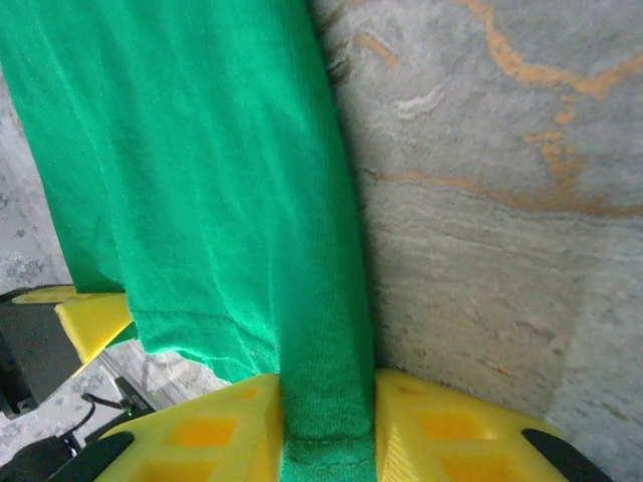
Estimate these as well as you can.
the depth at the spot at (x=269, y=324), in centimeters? 11.2 cm.
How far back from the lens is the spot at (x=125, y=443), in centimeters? 6.2 cm.
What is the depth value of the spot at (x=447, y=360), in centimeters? 7.5 cm.
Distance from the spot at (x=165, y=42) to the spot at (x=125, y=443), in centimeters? 8.9 cm.
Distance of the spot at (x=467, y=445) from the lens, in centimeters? 6.0 cm.
